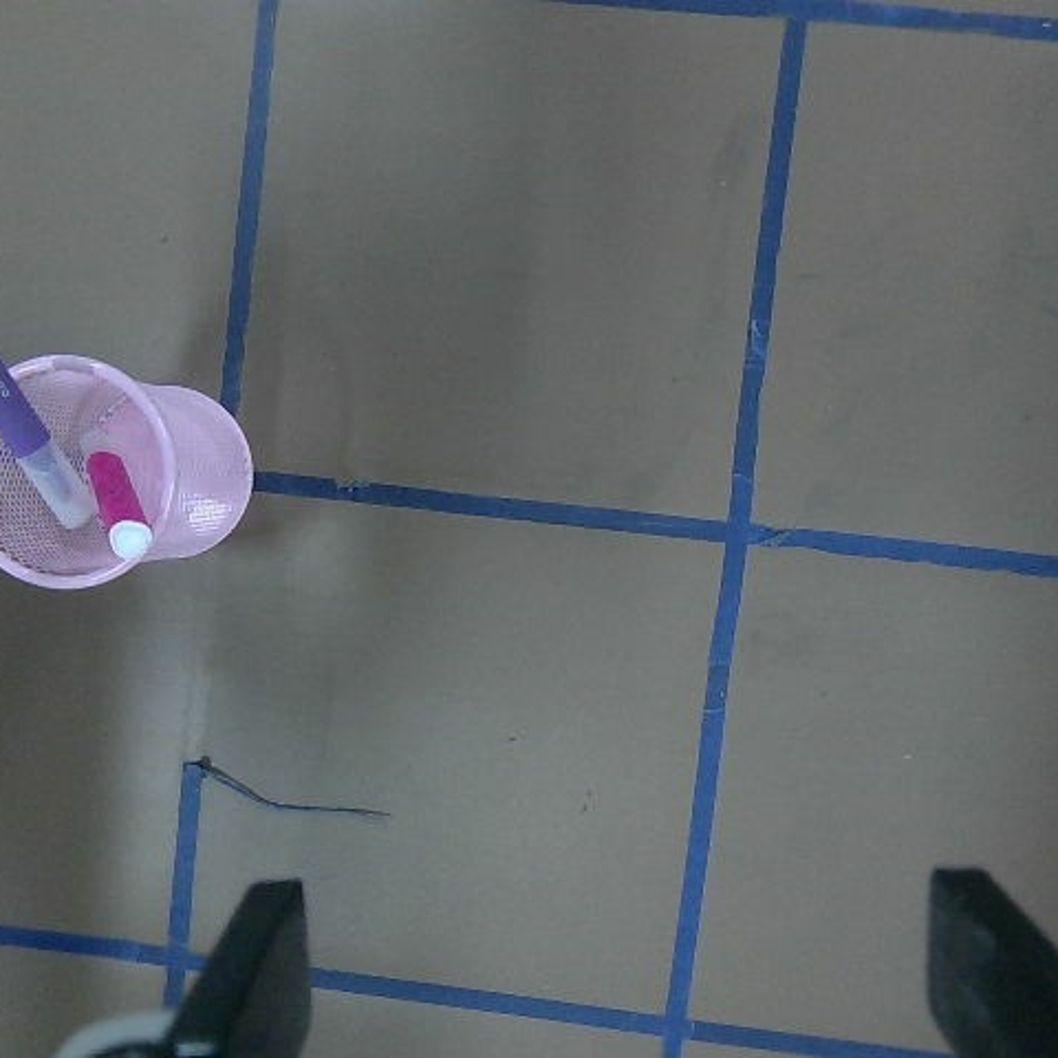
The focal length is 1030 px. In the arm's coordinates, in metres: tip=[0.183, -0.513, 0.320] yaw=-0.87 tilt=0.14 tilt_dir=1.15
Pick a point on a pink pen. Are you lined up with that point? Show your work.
Pink pen: pixel (122, 516)
Where the gripper would land: (606, 658)
Offset right in the image ≈ -0.180 m
Offset up in the image ≈ 0.070 m
Image right, in the arm's axes = (cos(yaw), sin(yaw)) = (cos(-0.87), sin(-0.87)) = (0.645, -0.764)
Image up, in the arm's axes = (-sin(yaw), cos(yaw)) = (0.764, 0.645)
Move = offset right · image right + offset up · image up = -0.180 · (0.645, -0.764) + 0.070 · (0.764, 0.645) = (-0.063, 0.183) m
Goal = tip + move = (0.183, -0.513) + (-0.063, 0.183) = (0.120, -0.330) m
Distance to move = √((-0.063)² + 0.183²) = 0.194 m
Lined up (within 0.02 m)? 0.194 ≥ 0.02, so no
